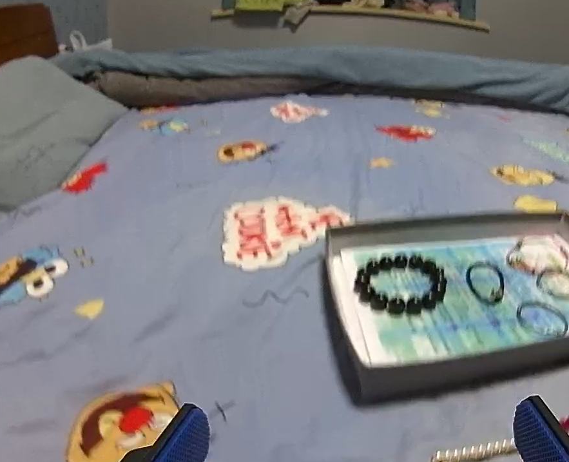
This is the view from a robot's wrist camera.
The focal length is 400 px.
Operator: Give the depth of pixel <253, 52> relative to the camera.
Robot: Pixel <253, 52> sits about 1170 mm away.
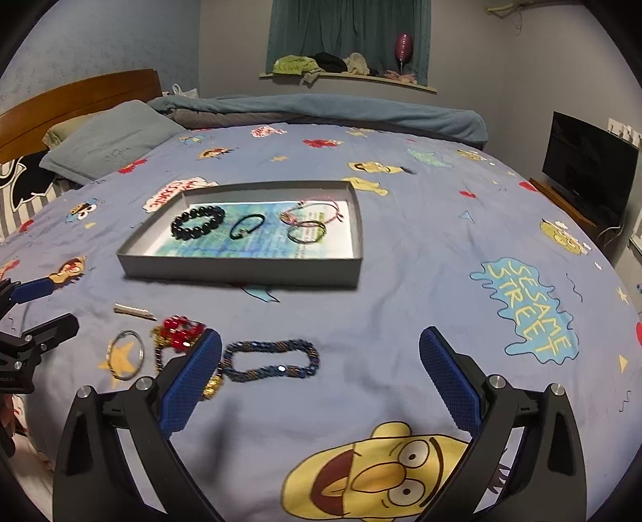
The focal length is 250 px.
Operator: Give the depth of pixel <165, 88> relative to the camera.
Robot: Pixel <165, 88> sits about 1316 mm away.
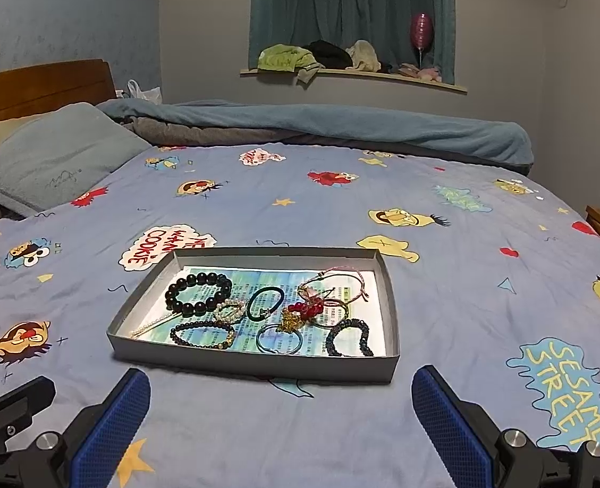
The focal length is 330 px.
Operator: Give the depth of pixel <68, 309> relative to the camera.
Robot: Pixel <68, 309> sits about 364 mm away.
